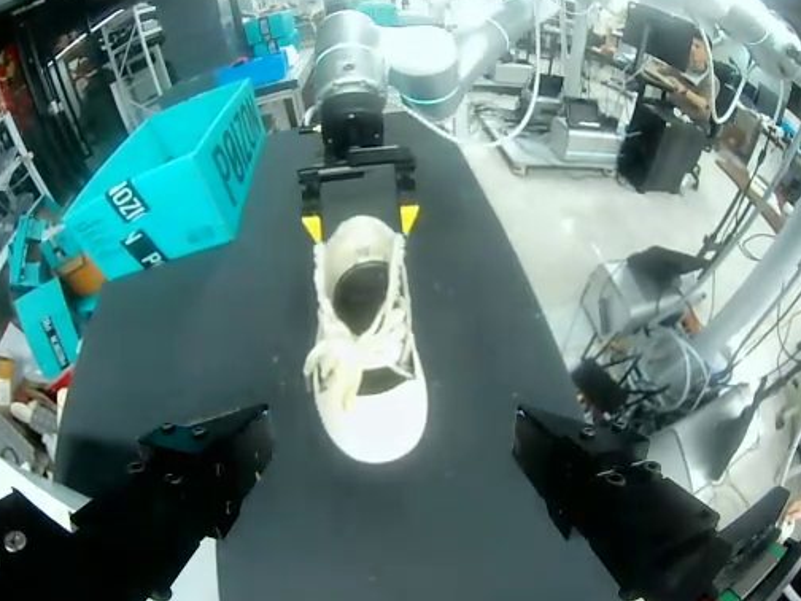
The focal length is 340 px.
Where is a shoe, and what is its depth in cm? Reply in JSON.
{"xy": [361, 369], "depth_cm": 25.1}
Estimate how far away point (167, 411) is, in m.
0.30
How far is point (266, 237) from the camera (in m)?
0.46
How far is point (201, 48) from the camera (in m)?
1.14
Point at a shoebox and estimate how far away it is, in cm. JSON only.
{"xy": [277, 24], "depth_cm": 136.3}
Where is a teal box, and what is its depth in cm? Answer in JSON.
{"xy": [167, 196], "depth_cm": 37.0}
